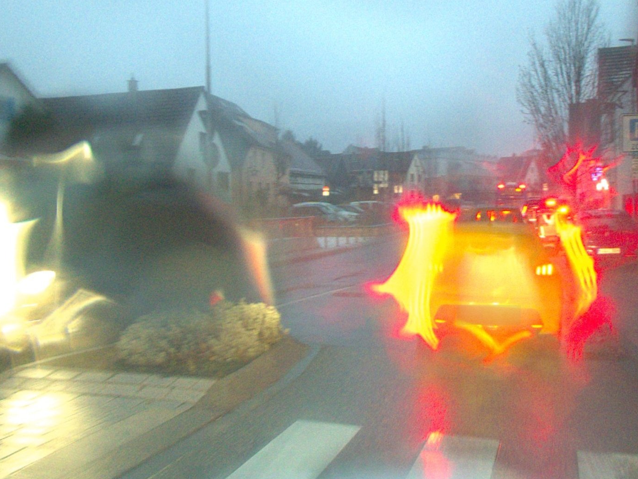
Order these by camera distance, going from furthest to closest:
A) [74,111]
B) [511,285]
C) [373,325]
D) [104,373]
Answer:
1. [74,111]
2. [373,325]
3. [511,285]
4. [104,373]

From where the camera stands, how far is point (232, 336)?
26.2 feet

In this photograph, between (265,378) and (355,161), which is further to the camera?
(355,161)

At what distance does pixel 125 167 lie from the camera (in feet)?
159

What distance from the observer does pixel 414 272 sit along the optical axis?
8.50m

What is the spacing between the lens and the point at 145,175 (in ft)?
158

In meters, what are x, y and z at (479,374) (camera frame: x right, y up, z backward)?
(1.62, -1.29, -7.51)

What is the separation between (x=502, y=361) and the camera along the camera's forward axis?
8066mm

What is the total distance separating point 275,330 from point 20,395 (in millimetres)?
2619

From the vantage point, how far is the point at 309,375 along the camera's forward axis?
724 cm

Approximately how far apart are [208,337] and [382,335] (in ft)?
7.93

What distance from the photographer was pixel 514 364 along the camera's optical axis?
7934 millimetres

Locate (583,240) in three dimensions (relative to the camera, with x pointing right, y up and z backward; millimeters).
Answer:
(6628, -22, -18521)

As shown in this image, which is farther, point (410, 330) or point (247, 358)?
point (410, 330)

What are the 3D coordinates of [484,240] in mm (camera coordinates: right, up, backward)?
(1919, -15, -8592)

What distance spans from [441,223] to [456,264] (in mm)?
480

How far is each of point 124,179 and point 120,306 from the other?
40.8 metres

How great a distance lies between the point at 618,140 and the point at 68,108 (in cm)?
4484

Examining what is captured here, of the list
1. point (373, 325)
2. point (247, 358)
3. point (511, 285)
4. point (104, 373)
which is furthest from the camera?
point (373, 325)

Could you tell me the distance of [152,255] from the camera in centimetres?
829

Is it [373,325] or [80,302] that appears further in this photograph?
[373,325]

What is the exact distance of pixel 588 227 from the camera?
18647mm

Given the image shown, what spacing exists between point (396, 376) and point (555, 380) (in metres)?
2.02
